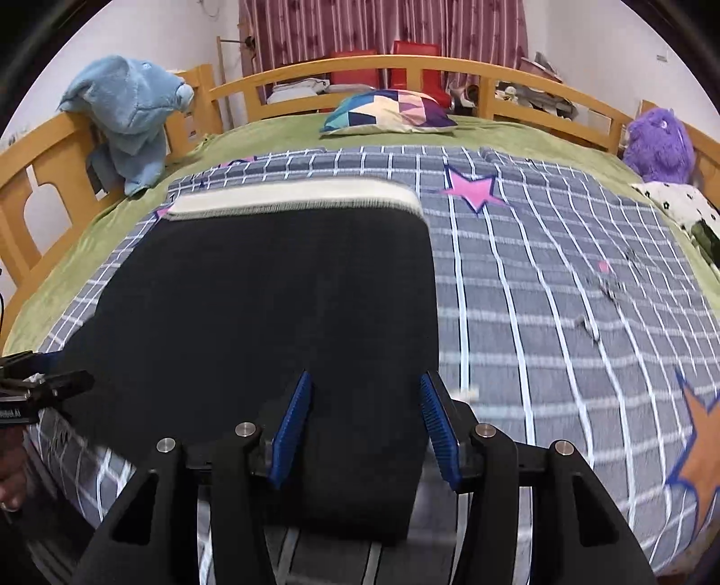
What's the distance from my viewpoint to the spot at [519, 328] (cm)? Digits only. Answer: 19.2
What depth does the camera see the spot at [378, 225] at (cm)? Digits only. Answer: 18.9
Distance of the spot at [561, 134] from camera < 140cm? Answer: Yes
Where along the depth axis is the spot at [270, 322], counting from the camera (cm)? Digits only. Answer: 15.4
